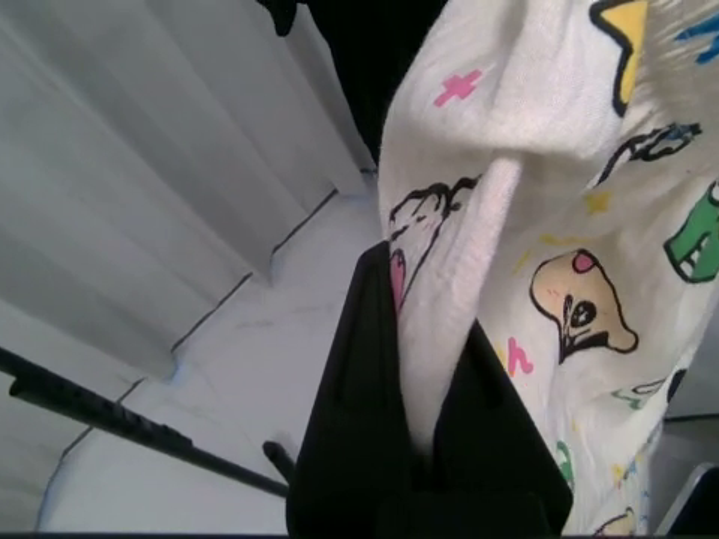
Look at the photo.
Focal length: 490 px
**Tell me if the surface at (298, 424) is beyond 5.2 feet from the camera.**
No.

**what depth is the surface at (144, 95) at
In feet, please. Reply in plain English.**
Roughly 3.8 feet from the viewpoint.

**In this picture, how far from the camera is the surface at (262, 87)? In feet, please. Reply in plain English.**
The camera is 4.4 feet from the surface at (262, 87).

**What's the z-distance of the surface at (240, 367) from the camera? In feet, please. Reply in plain English.**
I'd estimate 4.6 feet.

